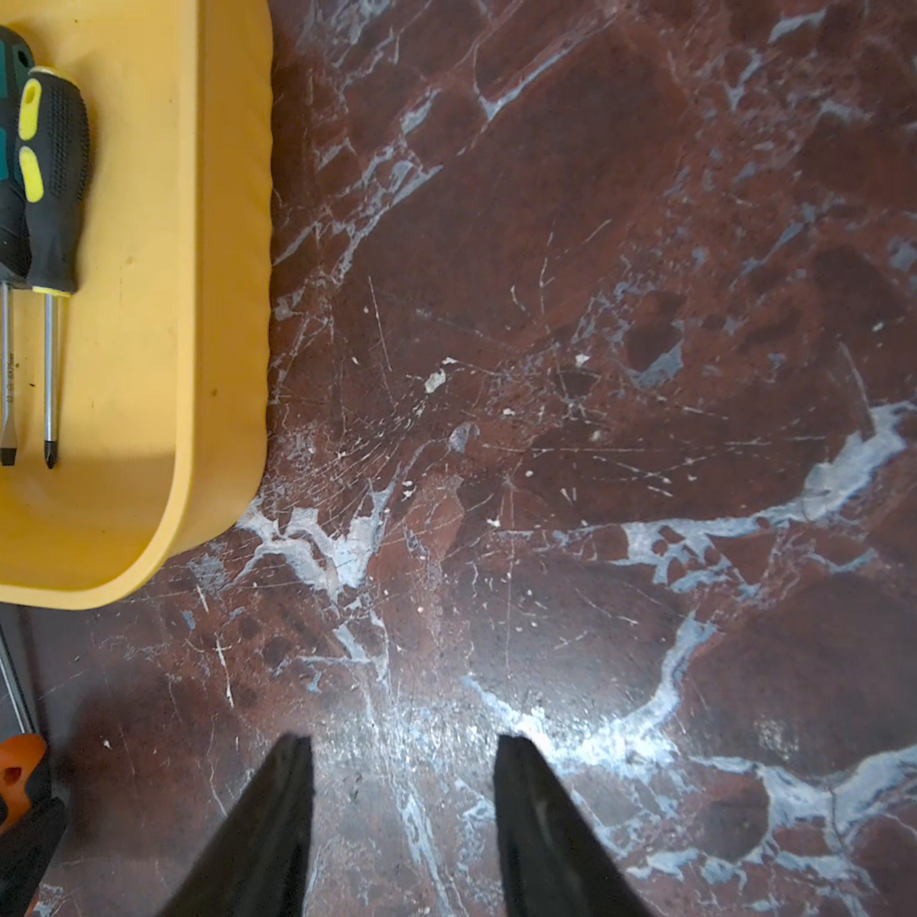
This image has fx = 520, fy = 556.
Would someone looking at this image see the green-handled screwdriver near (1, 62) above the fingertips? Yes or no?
Yes

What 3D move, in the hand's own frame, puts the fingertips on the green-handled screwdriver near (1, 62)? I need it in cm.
16.9 to the left, 13.1 up, 19.9 forward

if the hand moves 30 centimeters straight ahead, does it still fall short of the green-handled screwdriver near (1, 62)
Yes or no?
No

